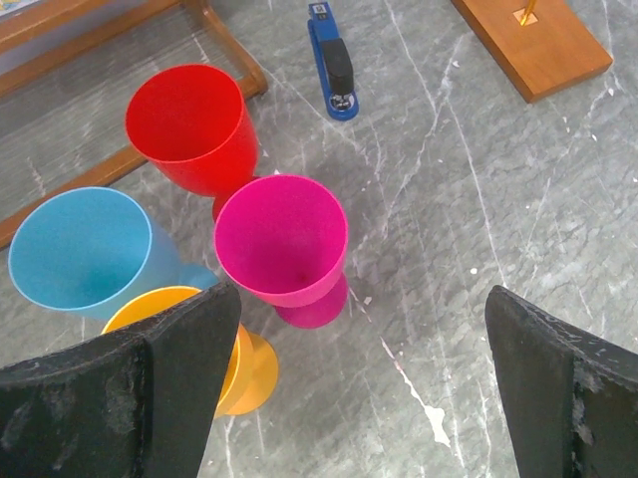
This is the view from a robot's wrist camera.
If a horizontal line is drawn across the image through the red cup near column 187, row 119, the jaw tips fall below it.
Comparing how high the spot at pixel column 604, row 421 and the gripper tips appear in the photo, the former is lower.
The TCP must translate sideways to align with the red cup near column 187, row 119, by 0.152 m to the left.
